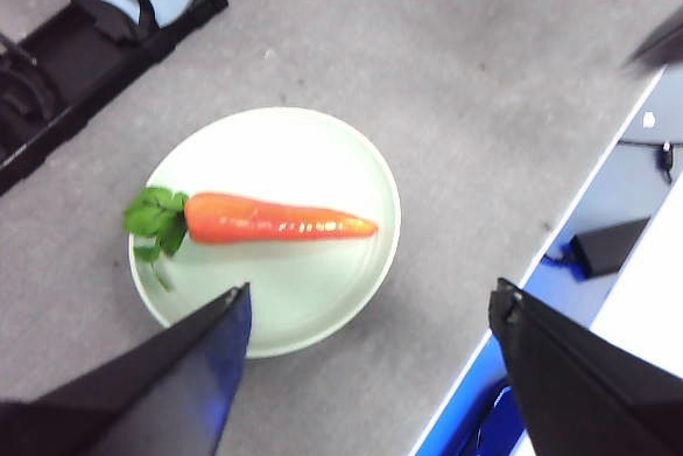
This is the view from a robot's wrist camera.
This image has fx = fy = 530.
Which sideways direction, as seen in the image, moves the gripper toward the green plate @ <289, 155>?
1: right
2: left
2: left
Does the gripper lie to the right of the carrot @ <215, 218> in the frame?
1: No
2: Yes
2: Yes
